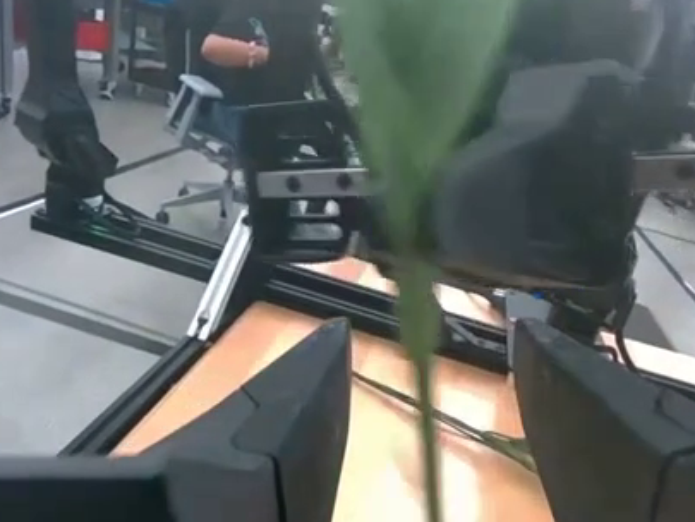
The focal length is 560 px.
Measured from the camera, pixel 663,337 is 2628 mm away.
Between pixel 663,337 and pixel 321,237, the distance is 2914 mm.
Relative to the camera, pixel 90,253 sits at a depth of 2256 mm.
